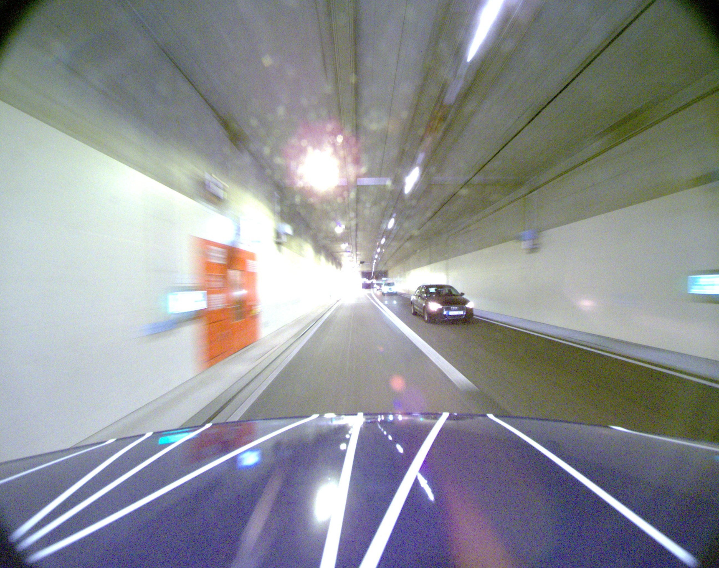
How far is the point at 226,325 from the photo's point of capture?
540 cm

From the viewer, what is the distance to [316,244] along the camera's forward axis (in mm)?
17769

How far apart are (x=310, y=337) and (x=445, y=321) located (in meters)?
5.35

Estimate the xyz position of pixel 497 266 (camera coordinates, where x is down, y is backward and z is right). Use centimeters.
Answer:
(-86, -1100, 597)

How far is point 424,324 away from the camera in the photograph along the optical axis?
971 centimetres

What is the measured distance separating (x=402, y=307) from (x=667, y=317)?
1176 centimetres

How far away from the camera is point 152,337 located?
342 cm

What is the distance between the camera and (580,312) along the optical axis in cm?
684

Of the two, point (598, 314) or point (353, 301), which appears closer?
point (598, 314)

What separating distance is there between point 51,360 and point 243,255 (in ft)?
13.7

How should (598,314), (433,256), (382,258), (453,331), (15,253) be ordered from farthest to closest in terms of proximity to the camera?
(382,258), (433,256), (453,331), (598,314), (15,253)

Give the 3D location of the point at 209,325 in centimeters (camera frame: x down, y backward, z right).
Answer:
(73, -478, -287)

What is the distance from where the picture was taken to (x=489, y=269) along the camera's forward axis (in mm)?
11734

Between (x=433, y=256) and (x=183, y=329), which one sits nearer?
(x=183, y=329)

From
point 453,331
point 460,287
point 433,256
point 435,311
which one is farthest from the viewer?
point 433,256

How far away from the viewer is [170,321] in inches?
149

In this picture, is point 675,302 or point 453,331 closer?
point 675,302

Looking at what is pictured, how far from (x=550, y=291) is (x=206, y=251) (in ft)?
31.0

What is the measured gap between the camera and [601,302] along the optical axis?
20.5 ft

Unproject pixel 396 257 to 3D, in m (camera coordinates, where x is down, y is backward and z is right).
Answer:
(-4.06, -35.23, 4.93)

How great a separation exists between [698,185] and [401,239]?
627 inches

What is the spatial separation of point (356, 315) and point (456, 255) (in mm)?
7510

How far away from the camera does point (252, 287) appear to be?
6.68 meters
